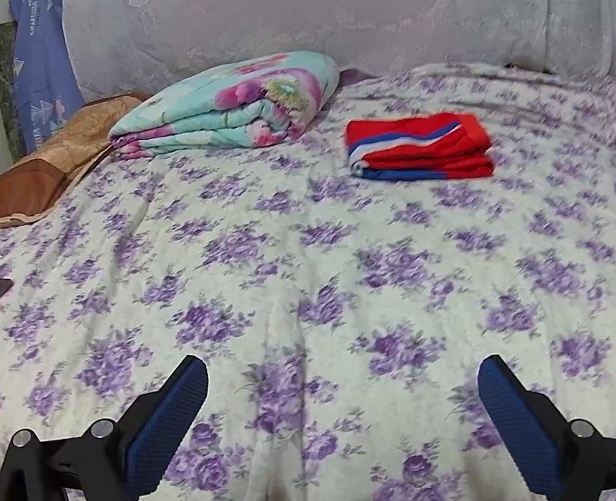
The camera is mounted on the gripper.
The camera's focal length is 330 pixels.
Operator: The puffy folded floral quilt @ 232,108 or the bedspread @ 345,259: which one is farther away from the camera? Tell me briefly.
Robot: Probably the puffy folded floral quilt.
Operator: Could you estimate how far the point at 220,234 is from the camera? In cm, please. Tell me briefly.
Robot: It's roughly 35.4 centimeters from the lens.
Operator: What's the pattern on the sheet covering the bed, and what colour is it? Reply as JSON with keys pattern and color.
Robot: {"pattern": "floral", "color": "purple"}
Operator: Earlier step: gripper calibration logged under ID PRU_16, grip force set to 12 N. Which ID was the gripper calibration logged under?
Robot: PRU_16
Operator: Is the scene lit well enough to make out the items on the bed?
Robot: Yes, evenly lit
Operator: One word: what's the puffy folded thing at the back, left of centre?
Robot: Quilt
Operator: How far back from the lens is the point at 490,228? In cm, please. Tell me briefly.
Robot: Somewhere near 33.2 centimeters.
